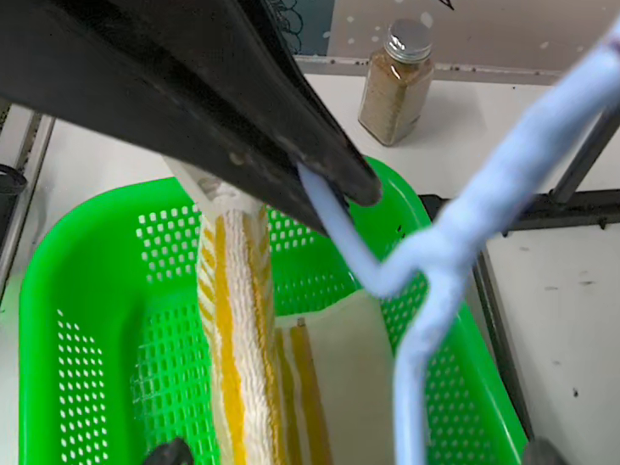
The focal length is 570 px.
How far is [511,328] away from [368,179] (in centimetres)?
41.2

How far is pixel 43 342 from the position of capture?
1.166ft

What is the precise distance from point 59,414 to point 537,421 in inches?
13.20

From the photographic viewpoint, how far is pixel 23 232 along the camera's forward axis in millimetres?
495

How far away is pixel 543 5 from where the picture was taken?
0.63 meters

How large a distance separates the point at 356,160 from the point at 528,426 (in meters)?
0.39

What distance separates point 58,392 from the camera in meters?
0.35

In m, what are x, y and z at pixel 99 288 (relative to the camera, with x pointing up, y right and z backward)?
(-0.033, -0.145, -0.422)

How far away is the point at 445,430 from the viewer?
404 millimetres

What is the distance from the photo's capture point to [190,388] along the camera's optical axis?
44.0cm

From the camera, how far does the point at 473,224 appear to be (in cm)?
6.4

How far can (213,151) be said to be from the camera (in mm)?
108

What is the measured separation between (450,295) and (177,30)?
63mm

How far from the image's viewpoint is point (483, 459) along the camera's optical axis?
0.37m

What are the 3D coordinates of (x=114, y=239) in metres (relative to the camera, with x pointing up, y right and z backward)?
(-0.002, -0.134, -0.413)

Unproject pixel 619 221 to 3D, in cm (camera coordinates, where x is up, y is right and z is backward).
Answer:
(1.1, 30.8, -54.8)

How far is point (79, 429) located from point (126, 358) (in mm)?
80

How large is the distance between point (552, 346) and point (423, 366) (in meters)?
0.45
